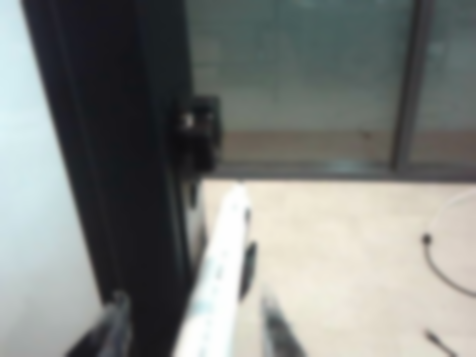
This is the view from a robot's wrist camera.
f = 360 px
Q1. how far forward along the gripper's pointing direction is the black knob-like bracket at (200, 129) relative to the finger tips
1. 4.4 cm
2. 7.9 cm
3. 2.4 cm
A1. 3.

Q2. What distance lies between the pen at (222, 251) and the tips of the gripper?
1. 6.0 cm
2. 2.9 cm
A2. 2.

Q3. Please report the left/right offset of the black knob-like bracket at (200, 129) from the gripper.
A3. right by 0.1 cm

